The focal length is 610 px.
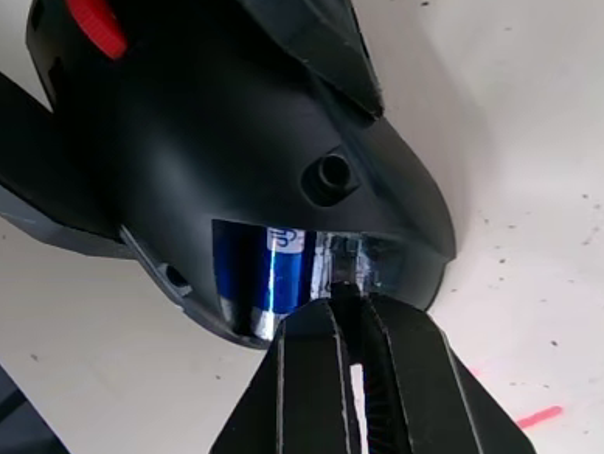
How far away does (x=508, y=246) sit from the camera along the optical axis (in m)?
0.132

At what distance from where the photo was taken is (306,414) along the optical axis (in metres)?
0.065

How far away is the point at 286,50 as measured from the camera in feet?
0.330

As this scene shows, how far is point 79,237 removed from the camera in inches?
4.91

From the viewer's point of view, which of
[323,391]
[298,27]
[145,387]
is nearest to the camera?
[323,391]

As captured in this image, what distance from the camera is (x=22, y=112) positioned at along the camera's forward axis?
0.121 metres

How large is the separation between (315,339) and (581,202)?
0.237 feet

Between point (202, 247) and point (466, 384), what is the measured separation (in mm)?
61

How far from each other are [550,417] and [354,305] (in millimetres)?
72

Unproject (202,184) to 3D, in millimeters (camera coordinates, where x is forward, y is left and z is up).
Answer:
(111, 18, 8)

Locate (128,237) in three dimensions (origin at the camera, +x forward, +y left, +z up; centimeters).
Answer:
(12.7, 3.7, -0.2)

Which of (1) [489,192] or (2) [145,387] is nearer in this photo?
(1) [489,192]

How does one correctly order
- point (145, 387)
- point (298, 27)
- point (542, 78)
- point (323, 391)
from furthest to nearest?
1. point (145, 387)
2. point (542, 78)
3. point (298, 27)
4. point (323, 391)

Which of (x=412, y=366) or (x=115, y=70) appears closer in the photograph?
(x=412, y=366)

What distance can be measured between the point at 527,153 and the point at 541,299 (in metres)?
0.033

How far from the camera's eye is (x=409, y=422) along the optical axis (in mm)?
64

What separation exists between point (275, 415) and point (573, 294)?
0.091 m

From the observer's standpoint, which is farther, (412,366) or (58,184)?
(58,184)

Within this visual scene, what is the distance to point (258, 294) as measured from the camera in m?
0.125

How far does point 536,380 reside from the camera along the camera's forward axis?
0.141 meters

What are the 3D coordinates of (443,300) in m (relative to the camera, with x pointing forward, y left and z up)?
(0.140, -0.032, -0.017)

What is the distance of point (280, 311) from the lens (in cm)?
12.4
